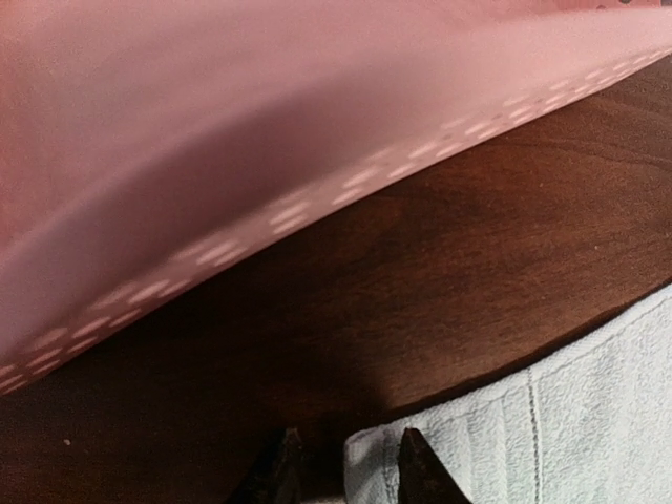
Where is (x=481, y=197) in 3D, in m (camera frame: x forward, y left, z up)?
(0.110, -0.045, 0.021)

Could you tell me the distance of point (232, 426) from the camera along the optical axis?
9.3cm

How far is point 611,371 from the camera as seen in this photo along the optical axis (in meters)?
0.113

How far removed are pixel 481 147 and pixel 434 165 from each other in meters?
0.021

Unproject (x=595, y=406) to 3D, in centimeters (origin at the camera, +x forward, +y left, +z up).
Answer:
(11.1, -10.2, -5.9)

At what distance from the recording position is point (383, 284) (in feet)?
0.338

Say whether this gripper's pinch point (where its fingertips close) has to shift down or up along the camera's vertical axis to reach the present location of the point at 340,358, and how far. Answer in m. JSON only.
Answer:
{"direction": "up", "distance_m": 0.025}

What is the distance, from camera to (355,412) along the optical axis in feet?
0.324

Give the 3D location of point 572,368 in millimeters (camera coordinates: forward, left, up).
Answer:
(110, -86, -40)

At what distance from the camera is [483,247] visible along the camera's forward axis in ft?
0.357

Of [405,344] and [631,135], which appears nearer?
[405,344]

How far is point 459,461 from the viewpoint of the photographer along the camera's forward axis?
0.331 feet

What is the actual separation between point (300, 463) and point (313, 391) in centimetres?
2.3

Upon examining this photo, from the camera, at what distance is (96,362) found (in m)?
0.088

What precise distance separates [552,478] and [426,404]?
7.0 centimetres

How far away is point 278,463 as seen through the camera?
0.239 ft

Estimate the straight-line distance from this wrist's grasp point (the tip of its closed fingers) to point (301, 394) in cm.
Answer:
2.0

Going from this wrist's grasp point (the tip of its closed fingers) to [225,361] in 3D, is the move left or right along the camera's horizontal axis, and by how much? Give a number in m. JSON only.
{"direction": "left", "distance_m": 0.035}

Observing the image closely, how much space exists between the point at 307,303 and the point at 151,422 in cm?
6.2

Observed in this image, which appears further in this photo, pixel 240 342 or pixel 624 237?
pixel 624 237

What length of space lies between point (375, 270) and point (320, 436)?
0.053m

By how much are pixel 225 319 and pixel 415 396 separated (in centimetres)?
6.1

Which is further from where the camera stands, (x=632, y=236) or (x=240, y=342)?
(x=632, y=236)

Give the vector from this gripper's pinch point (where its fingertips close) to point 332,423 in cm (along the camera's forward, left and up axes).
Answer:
(0.5, 0.5, 0.5)

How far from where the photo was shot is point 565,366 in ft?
0.360
